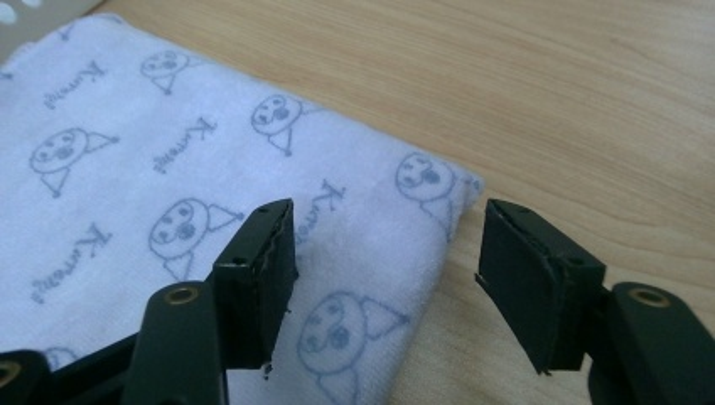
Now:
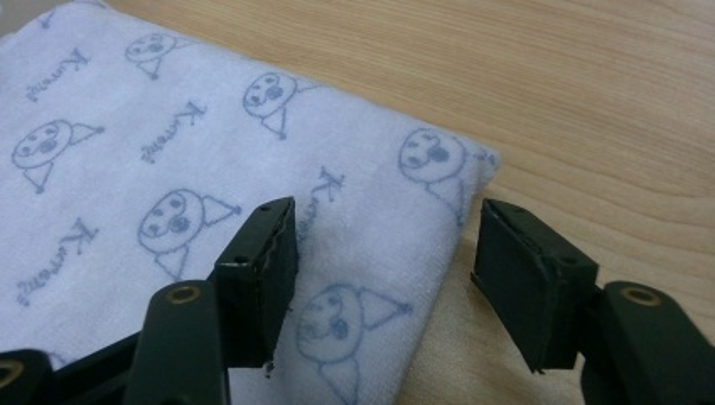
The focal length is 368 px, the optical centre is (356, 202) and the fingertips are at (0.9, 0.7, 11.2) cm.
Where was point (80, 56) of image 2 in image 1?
[97, 68]
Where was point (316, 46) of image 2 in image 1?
[318, 69]
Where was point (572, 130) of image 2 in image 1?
[549, 160]
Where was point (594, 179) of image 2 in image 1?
[567, 206]
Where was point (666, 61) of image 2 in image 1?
[635, 101]
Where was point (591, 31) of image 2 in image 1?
[569, 69]
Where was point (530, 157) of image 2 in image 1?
[511, 184]
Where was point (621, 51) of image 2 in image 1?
[596, 90]
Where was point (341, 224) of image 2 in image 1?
[341, 231]
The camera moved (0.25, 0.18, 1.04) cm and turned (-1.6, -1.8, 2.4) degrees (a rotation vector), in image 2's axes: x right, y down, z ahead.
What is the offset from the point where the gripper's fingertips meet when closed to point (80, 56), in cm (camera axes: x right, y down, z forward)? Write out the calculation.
In image 1: (97, 68)
Lens distortion: small
With the camera's turn undone = (97, 68) rotated by (1.6, 1.8, -2.4) degrees = (106, 70)
Disparity in x = 106 - 80 = 26 px
Pixels from centre = 106 - 356 = -250 px
Depth = (focal length × move right - pixels from centre × move ahead) / disparity = (368 × 0.25 - (-250) × 1.04) / 26 = (92 - (-260)) / 26 = 352 / 26 = 13.5 cm
Right of the camera ≈ -10.3 cm
Down from the camera ≈ -5.4 cm
Offset = (right, down, depth) - fingertips = (-10.3, -5.4, 13.5) - (0.9, 0.7, 11.2) = (-11.2, -6.1, 2.3) cm
Between the fingers? no
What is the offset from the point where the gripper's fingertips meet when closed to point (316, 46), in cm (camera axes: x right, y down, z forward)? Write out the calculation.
In image 1: (318, 69)
Lens distortion: small
With the camera's turn undone = (318, 69) rotated by (1.6, 1.8, -2.4) degrees = (324, 59)
Disparity in y = 59 - 46 = 13 px
Pixels from centre = 59 - 202 = -143 px
Depth = (focal length × move down - pixels from centre × move ahead) / disparity = (368 × 0.18 - (-143) × 1.04) / 13 = (66.24 - (-148.72)) / 13 = 214.96 / 13 = 16.5 cm
Right of the camera = (x - centre x) × depth / focal length = (316 - 356) × 16.5 / 368 = -1.8 cm
Down from the camera = (y - centre y) × depth / focal length = (46 - 202) × 16.5 / 368 = -7.0 cm
Offset = (right, down, depth) - fingertips = (-1.8, -7.0, 16.5) - (0.9, 0.7, 11.2) = (-2.7, -7.7, 5.3) cm
Between the fingers? no
